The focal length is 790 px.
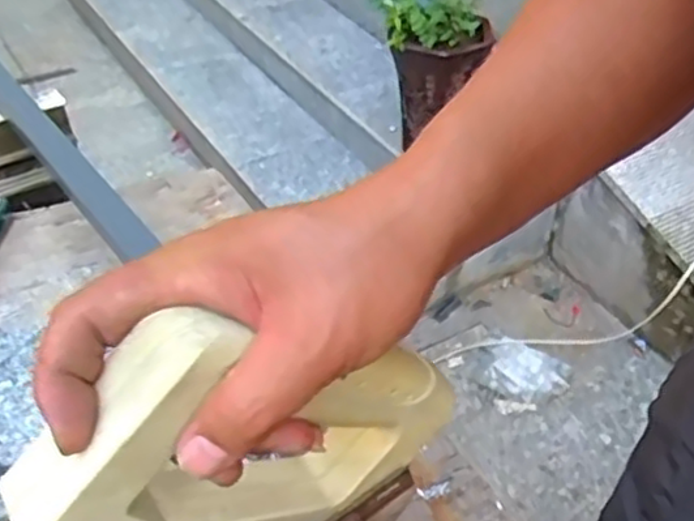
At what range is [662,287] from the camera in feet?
5.49

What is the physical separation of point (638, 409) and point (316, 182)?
3.331 ft

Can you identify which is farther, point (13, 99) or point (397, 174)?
point (13, 99)

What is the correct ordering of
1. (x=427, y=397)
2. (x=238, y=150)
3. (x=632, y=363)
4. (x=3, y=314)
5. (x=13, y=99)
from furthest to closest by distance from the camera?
1. (x=238, y=150)
2. (x=632, y=363)
3. (x=13, y=99)
4. (x=3, y=314)
5. (x=427, y=397)

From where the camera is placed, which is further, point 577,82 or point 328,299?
point 577,82

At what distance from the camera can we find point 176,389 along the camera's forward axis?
287 millimetres

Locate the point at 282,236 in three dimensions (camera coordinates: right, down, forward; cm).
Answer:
(-2.3, -0.8, 30.0)

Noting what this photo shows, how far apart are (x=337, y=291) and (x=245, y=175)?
6.421 feet

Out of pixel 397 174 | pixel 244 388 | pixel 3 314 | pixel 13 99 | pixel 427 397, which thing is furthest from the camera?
pixel 13 99

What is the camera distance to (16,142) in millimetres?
1117

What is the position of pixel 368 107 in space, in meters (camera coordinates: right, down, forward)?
(0.066, -0.404, 2.140)

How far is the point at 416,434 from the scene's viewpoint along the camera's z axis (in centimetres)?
39.4

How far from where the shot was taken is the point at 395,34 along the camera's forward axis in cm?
171.9

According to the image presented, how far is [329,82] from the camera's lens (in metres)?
2.26

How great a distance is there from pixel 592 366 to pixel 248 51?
1.66 meters

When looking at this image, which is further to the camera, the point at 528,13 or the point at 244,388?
the point at 528,13

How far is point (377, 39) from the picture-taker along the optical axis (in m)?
2.38

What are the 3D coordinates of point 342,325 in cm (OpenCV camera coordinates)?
(-0.1, 2.4, 29.1)

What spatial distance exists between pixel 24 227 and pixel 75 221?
0.185ft

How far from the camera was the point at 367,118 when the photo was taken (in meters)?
2.12

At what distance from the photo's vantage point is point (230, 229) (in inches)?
12.15

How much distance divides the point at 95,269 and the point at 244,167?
1301 millimetres

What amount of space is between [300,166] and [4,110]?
1120 millimetres
